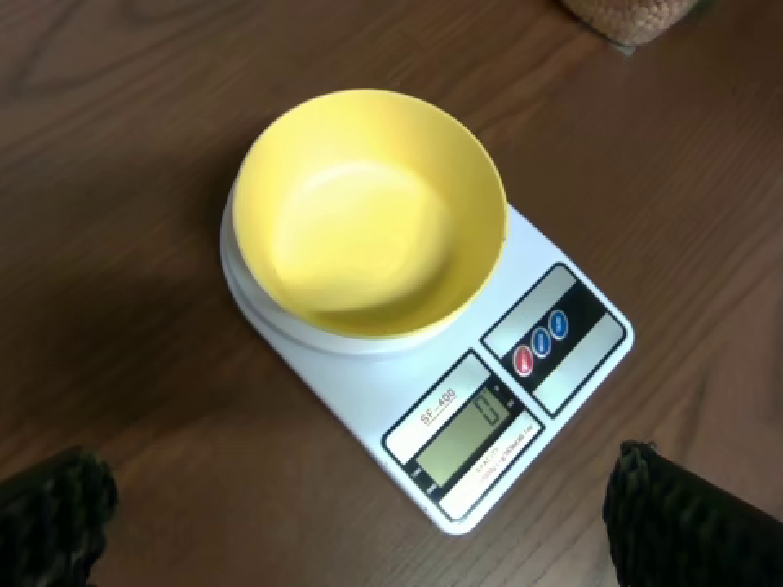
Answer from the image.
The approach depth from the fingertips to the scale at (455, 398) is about 14.8 centimeters.
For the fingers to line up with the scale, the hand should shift 4.6 centimeters right.
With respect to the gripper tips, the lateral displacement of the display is 5.9 centimeters right.
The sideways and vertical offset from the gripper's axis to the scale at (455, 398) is 4.6 centimeters right and 9.3 centimeters down.
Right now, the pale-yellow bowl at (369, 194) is 20.7 centimeters from the gripper tips.
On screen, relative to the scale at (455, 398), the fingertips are lower.
